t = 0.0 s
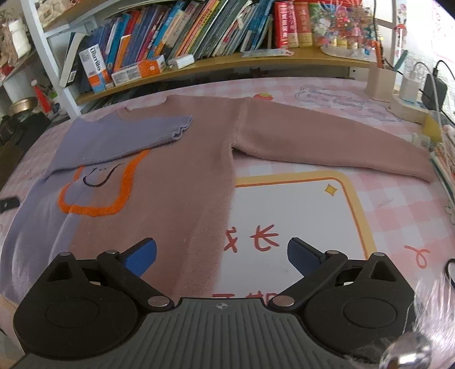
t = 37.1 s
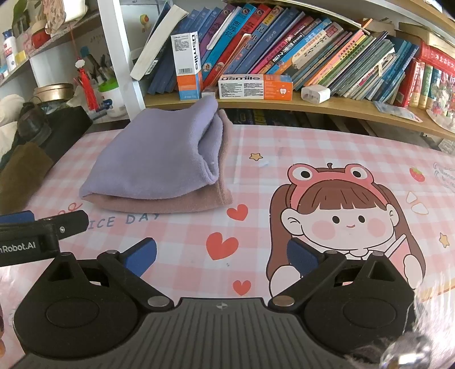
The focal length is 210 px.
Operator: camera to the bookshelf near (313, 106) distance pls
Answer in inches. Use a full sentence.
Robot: The range from the camera to the bookshelf near (313, 106) is 14.1 in.
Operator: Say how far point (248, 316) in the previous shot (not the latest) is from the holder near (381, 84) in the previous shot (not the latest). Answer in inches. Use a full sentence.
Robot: The estimated distance from the holder near (381, 84) in the previous shot (not the latest) to point (248, 316) in the previous shot (not the latest) is 17.8 in.
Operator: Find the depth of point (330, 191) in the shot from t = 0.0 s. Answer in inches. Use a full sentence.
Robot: From where the picture was taken, point (330, 191) in the shot from t = 0.0 s is about 8.0 in away.
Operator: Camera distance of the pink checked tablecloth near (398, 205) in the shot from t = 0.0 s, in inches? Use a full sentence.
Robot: The z-distance from the camera to the pink checked tablecloth near (398, 205) in the shot from t = 0.0 s is 6.7 in.
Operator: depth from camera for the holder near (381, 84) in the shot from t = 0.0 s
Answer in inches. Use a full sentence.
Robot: The holder near (381, 84) in the shot from t = 0.0 s lies at roughly 11.2 in from the camera.
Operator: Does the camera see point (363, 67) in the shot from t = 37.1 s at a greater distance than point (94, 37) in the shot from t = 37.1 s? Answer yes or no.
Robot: No
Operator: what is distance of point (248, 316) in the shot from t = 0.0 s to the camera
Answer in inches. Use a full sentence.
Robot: The camera's distance to point (248, 316) in the shot from t = 0.0 s comes out to 2.0 in.
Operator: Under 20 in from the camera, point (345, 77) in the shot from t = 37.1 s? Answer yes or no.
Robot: Yes
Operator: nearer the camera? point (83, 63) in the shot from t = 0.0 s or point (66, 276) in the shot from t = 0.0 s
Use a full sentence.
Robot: Depth-wise, of point (83, 63) in the shot from t = 0.0 s and point (66, 276) in the shot from t = 0.0 s, the nearer is point (66, 276) in the shot from t = 0.0 s.
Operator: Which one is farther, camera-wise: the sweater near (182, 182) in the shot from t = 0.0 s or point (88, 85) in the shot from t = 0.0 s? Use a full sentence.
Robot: Of the sweater near (182, 182) in the shot from t = 0.0 s and point (88, 85) in the shot from t = 0.0 s, the more distant from the viewpoint is point (88, 85) in the shot from t = 0.0 s.
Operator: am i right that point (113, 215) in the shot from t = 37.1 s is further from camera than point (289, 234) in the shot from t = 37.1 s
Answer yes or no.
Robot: Yes
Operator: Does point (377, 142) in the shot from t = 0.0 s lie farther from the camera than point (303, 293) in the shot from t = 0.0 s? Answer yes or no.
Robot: Yes
